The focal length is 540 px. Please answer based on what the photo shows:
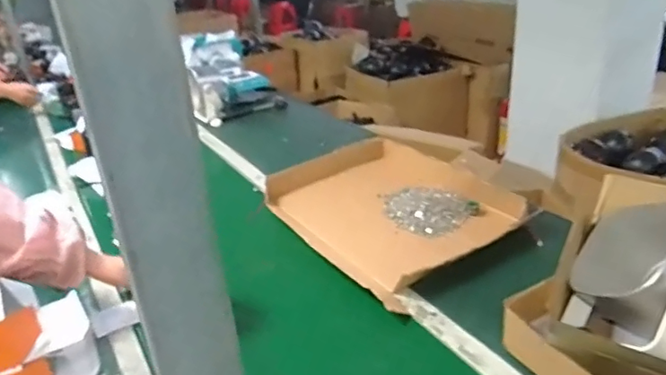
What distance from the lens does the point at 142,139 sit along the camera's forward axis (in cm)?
15.4

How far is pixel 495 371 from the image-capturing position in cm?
77.4

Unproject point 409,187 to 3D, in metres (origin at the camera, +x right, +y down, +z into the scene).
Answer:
(0.186, 0.001, 1.300)

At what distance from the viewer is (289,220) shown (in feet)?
3.812

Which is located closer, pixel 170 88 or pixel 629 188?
pixel 170 88

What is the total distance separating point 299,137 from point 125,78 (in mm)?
1632

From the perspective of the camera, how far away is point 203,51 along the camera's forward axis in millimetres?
2194

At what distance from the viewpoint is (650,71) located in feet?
8.272

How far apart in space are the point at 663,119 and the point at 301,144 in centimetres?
140.5

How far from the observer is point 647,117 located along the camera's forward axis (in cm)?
211.6

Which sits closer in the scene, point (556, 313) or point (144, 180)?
point (144, 180)

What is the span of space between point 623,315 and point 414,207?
1.673 ft

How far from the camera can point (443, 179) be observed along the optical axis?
4.179 ft

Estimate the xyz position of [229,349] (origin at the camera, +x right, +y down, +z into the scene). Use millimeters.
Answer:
(-39, 60, 200)

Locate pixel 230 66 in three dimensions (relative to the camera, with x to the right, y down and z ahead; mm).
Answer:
(-423, -496, 2211)

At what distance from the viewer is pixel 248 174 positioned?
58.02 inches

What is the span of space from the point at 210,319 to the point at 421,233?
95.0 cm

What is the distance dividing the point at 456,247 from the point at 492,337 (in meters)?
0.240

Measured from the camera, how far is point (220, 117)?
1.923 metres

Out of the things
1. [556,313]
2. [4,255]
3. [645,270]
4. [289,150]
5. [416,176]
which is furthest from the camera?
[289,150]

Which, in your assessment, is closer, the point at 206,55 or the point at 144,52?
the point at 144,52

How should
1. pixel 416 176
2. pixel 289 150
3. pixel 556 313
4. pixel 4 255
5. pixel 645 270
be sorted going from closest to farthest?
pixel 645 270, pixel 556 313, pixel 4 255, pixel 416 176, pixel 289 150

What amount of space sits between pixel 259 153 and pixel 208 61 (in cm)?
66.7
